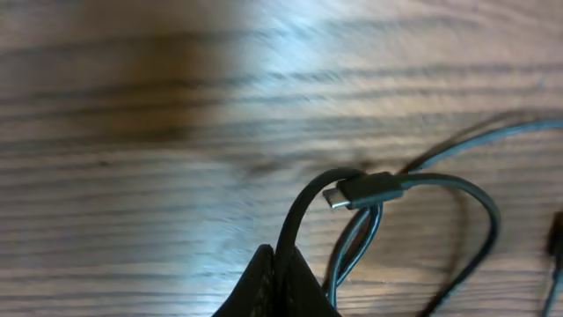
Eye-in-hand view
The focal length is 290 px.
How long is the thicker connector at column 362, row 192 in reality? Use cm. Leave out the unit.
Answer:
2.9
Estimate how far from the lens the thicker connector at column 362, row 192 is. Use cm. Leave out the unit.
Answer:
10.7
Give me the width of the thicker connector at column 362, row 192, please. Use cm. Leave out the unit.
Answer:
1.1
